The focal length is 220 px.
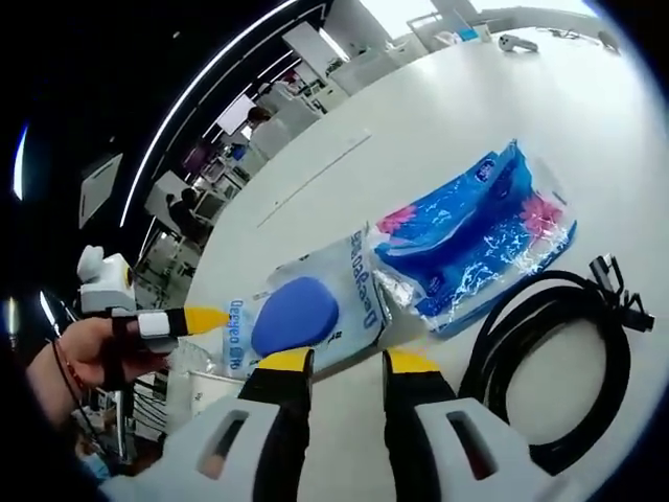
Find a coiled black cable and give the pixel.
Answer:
(559, 361)

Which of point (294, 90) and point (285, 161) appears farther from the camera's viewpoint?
point (294, 90)

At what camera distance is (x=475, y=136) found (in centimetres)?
19.2

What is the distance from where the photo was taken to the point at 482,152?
0.174 metres

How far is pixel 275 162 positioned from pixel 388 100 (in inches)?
19.94

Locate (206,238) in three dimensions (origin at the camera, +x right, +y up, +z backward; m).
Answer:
(-2.244, 0.262, -3.064)

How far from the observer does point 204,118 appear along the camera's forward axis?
3.732m

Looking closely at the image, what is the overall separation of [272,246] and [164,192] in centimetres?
578.4

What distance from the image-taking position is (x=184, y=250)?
3407 mm

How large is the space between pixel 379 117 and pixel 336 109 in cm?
47.6

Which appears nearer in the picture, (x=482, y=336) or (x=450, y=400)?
(x=450, y=400)

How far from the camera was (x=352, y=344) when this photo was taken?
0.482 ft

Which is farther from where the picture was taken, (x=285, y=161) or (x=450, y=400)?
(x=285, y=161)

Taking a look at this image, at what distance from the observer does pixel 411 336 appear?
0.132m

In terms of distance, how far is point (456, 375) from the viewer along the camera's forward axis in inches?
3.94

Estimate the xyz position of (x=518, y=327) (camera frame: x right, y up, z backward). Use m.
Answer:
(0.092, -0.039, -0.085)

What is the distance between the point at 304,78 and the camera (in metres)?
4.008

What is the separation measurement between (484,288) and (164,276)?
221.04 inches
